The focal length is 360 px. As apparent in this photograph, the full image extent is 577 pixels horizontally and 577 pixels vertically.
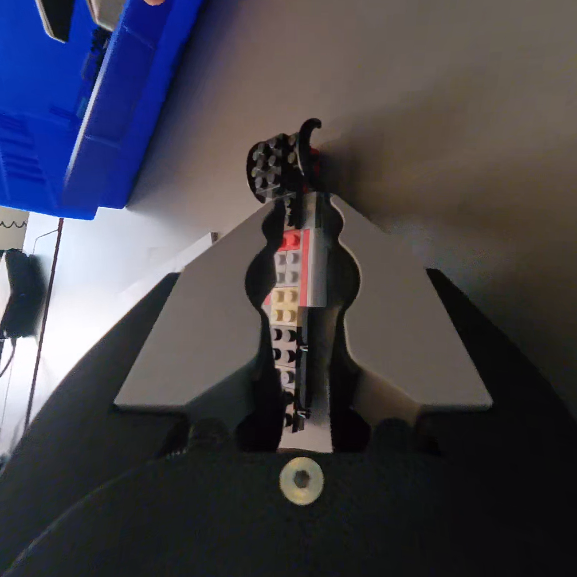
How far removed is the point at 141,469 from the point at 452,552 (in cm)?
4.3

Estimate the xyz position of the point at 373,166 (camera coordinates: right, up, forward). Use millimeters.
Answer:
(35, 51, 140)

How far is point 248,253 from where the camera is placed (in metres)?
0.102

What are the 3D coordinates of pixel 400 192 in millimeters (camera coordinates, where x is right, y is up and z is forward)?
(43, 38, 131)

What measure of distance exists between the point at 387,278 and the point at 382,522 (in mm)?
54

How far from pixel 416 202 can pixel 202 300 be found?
0.085 m

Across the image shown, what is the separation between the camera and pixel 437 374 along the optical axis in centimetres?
7.1

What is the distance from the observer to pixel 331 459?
2.25 inches

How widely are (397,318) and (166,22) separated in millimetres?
261

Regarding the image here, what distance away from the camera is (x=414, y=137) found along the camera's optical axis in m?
0.128

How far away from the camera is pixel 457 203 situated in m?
0.116

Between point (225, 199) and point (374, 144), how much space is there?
0.101 m

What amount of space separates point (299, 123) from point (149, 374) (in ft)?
0.469

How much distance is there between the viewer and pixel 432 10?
0.407 feet

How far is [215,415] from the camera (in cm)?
7.1

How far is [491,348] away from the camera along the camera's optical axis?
0.075 meters

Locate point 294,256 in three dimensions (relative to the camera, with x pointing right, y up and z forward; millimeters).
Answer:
(3, 15, 151)

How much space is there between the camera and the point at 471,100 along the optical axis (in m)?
0.114
